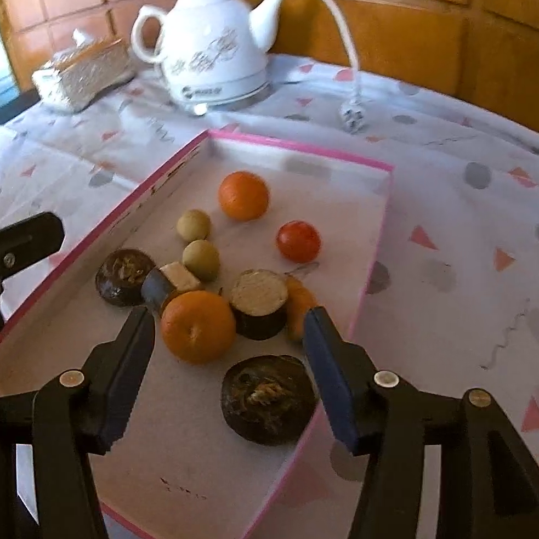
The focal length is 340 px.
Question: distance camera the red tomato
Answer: About 219 mm

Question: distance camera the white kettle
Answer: About 376 mm

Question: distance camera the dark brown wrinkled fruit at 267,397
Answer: About 140 mm

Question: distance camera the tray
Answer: About 134 mm

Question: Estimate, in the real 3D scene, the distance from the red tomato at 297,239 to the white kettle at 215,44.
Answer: About 287 mm

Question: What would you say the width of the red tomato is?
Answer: About 31 mm

